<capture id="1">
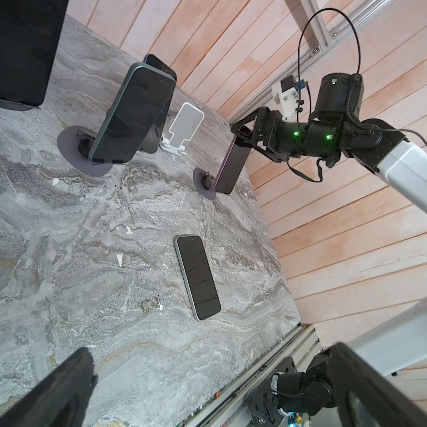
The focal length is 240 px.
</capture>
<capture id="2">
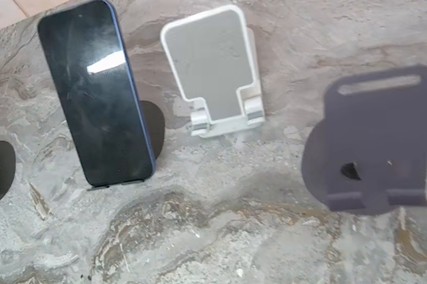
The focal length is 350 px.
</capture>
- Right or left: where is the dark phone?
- Left.
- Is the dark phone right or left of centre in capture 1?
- Left.
